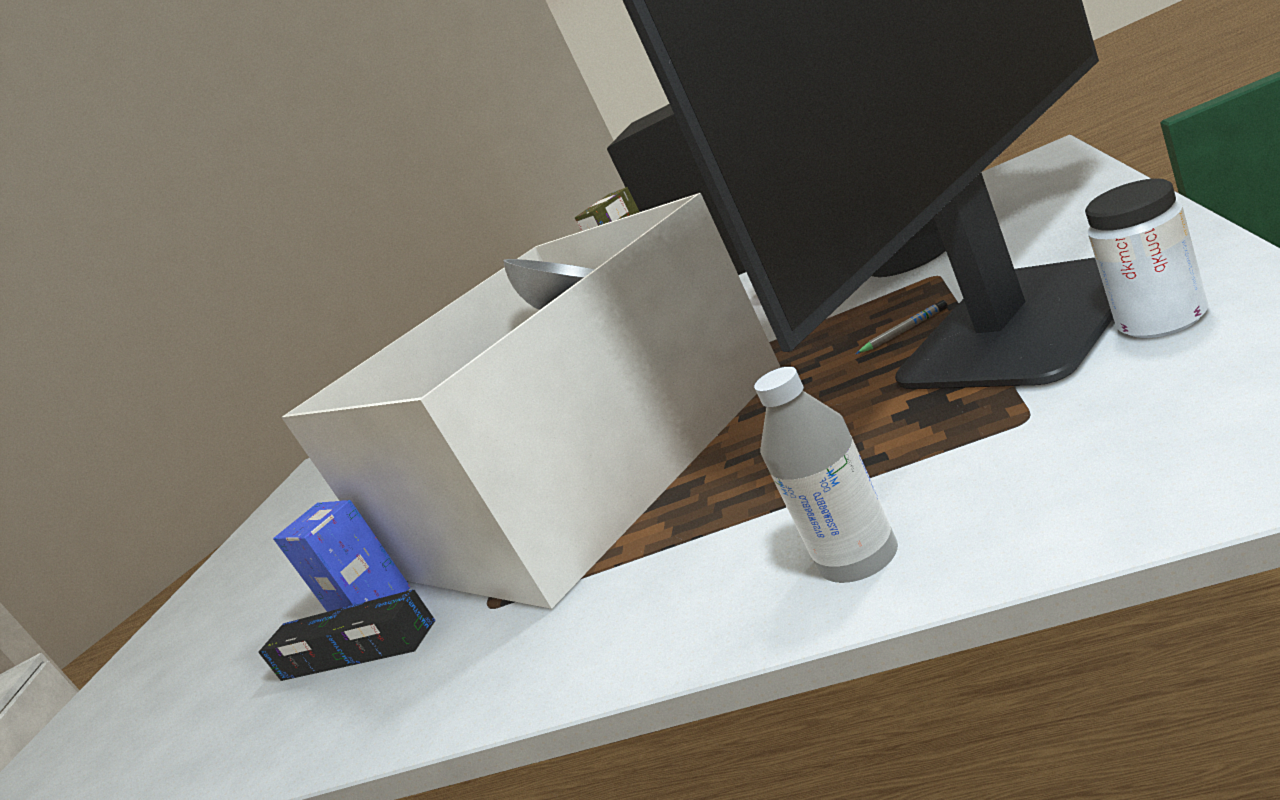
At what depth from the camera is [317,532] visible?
0.89 meters

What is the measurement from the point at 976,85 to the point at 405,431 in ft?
1.92

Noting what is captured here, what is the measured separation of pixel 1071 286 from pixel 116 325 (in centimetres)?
401.5

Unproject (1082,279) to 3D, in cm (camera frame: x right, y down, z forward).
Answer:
(41.7, -11.4, 83.3)

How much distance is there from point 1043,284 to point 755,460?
0.33 m

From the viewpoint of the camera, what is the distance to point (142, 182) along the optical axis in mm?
3976

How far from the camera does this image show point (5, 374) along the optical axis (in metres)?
3.50

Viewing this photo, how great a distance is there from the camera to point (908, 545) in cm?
62.8

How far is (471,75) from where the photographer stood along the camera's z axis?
5498 mm

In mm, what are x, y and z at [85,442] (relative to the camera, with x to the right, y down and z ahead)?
(-2308, 177, 3678)

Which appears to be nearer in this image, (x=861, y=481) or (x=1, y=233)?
(x=861, y=481)

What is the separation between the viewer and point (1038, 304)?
0.83 metres

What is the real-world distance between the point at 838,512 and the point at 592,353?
31.2 cm

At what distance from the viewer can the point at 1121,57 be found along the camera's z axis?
4183 millimetres

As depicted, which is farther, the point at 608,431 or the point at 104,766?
the point at 104,766

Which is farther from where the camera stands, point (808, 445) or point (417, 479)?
point (417, 479)

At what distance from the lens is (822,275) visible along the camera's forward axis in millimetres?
646
